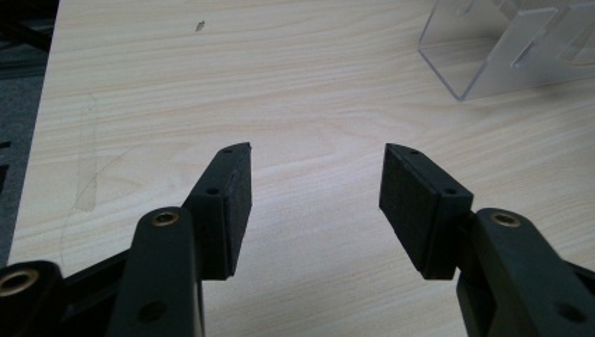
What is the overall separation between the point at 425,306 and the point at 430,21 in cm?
20.4

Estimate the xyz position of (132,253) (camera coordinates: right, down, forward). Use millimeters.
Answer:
(-33, 17, 61)

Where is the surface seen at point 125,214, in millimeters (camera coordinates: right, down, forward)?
(-90, 24, 159)

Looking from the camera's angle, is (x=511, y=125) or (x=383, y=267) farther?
(x=511, y=125)

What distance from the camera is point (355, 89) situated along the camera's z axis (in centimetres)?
22.2

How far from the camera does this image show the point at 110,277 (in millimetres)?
69

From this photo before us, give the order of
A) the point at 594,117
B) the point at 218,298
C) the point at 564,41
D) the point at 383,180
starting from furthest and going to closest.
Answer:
the point at 594,117, the point at 564,41, the point at 218,298, the point at 383,180

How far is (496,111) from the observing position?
219 mm

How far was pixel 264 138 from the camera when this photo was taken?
192mm

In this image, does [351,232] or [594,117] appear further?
[594,117]

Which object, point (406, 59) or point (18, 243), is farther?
point (406, 59)

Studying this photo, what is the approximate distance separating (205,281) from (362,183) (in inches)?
3.93

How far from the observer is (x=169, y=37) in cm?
24.2

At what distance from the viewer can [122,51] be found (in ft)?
0.753

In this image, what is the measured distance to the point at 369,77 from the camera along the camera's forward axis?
23.0cm

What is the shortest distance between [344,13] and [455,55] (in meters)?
0.104

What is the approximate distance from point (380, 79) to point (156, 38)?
0.589 ft

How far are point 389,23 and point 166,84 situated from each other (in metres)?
0.199

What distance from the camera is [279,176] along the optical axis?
0.178 m

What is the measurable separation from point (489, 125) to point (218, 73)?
19.6 cm

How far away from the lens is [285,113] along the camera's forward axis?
205 millimetres

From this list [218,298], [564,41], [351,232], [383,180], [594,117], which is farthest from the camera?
[594,117]

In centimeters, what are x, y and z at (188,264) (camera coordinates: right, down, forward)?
(-2.0, 1.8, 5.8)
